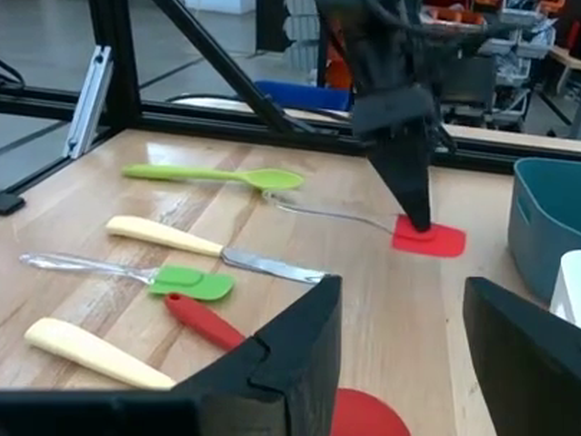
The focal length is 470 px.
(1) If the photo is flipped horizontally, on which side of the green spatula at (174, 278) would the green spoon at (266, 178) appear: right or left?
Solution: left
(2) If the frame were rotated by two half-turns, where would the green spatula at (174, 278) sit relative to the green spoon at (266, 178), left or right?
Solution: left
